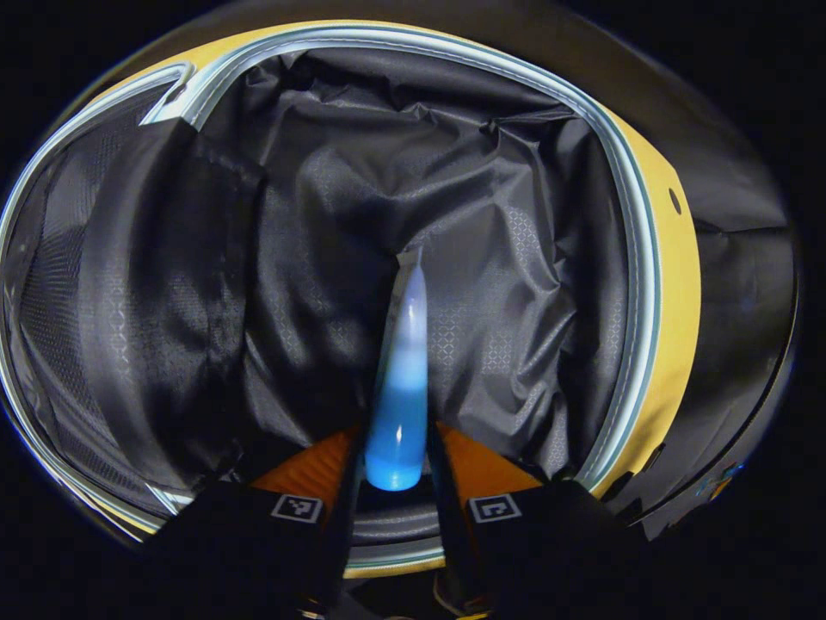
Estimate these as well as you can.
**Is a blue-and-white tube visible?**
yep

